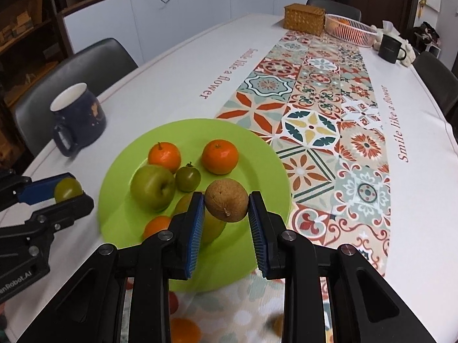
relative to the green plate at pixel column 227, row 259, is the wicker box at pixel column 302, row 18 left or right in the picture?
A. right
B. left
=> A
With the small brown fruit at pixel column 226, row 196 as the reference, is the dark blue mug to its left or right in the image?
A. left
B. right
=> A
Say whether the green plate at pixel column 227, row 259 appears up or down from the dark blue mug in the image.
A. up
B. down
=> B
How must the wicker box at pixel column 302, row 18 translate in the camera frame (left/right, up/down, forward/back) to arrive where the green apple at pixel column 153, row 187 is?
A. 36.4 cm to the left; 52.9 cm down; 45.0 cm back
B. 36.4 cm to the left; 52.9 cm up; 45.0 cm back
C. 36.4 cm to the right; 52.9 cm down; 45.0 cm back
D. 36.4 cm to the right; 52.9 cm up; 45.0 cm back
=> A
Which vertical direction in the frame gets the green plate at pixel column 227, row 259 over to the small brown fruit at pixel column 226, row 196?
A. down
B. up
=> B
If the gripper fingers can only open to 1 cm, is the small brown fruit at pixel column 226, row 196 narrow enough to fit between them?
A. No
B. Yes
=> A
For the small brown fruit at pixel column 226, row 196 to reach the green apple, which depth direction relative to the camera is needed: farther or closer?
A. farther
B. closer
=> A
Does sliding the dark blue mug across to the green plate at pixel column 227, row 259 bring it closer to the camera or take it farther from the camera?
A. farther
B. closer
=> B
